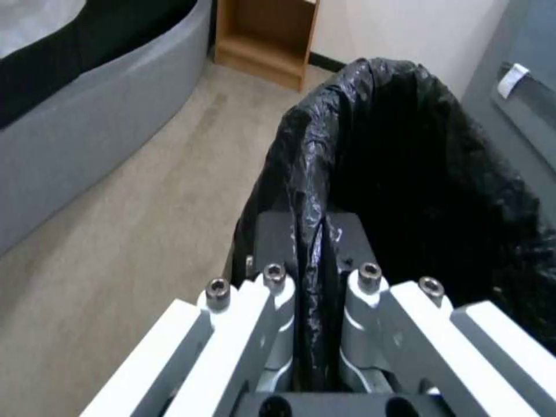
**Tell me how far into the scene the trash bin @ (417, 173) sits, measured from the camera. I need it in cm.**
20.3 cm or so.

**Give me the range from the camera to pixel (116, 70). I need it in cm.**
Estimated at 65.6 cm.

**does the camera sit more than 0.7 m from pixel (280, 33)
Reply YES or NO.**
YES

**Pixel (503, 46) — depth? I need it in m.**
Pixel (503, 46) sits about 1.239 m away.

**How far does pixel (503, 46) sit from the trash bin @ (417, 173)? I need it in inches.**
Looks like 57.4 in.

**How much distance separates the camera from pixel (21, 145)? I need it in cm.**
Its depth is about 48.8 cm.

